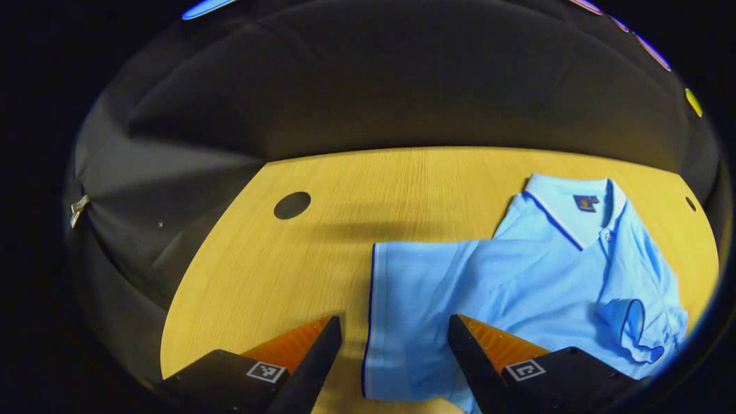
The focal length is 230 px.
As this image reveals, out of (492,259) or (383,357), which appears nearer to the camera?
(383,357)

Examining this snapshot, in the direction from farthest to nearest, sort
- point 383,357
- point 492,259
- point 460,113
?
point 460,113
point 492,259
point 383,357

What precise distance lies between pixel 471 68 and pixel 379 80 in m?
0.107

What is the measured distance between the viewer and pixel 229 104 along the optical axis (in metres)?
0.244

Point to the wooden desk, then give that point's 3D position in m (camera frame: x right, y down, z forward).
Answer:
[339, 216], at (-0.033, 0.012, 0.258)

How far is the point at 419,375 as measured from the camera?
0.108m

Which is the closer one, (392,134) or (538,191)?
(538,191)

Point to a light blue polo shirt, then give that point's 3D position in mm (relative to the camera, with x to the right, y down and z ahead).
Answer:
[506,292], at (107, 76, 137)

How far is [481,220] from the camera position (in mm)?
207

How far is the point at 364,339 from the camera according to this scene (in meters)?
0.146

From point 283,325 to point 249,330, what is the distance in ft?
0.140

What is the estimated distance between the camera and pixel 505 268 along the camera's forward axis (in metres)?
0.154

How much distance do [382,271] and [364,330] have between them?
0.060m

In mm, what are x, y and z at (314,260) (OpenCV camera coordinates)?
(-57, 62, 219)

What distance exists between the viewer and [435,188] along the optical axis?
0.257 metres

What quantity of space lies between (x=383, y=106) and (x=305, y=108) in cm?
10.4

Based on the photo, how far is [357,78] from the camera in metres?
0.220

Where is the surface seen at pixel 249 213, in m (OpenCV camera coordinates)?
(-0.180, 0.009, 0.303)

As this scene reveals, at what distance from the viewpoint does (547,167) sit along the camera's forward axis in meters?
0.244
